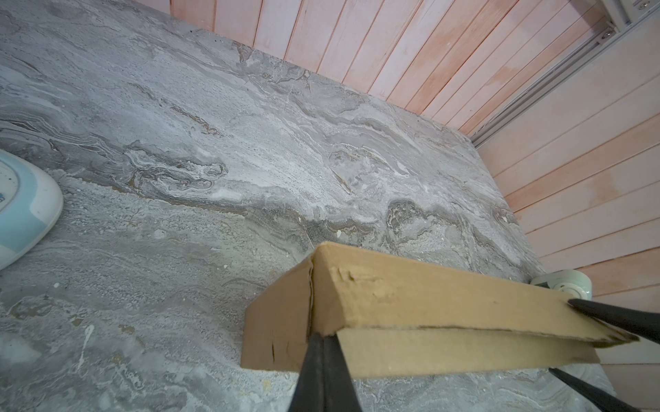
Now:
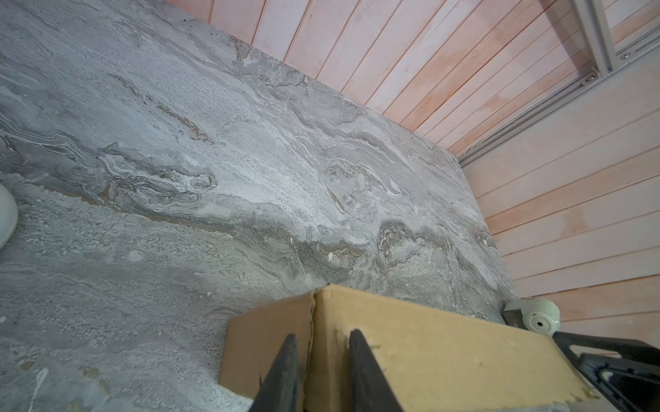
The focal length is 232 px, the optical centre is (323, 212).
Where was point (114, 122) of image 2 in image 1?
[136, 123]
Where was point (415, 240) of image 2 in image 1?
[426, 218]
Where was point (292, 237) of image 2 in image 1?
[300, 216]
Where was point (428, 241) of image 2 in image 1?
[440, 218]
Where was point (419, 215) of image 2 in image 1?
[430, 193]
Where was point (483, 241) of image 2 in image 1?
[502, 218]
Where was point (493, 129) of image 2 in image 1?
[505, 103]
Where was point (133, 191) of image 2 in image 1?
[154, 180]
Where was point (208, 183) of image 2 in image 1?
[220, 171]
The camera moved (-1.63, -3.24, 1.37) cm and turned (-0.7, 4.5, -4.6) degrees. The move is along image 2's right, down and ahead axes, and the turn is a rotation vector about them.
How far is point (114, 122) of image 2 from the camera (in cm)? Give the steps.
In image 1: (136, 123)
Lens distortion: small
With the camera's turn undone = (136, 123) rotated by (0.7, -4.5, 4.6) degrees = (111, 97)
Parallax in y = 97 - 122 = -25 px
Pixels from centre = 97 - 212 = -115 px
Depth = (focal length * move down - pixels from centre * move ahead) / parallax = (232 * (-3.24) - (-115) * 1.37) / (-25) = (-751.68 - (-157.55)) / (-25) = -594.13 / (-25) = 23.8 cm
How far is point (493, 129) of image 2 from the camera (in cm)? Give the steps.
In image 1: (505, 103)
Lens distortion: small, but non-square pixels can throw off triangulation
Depth by eye ≈ 75.3 cm
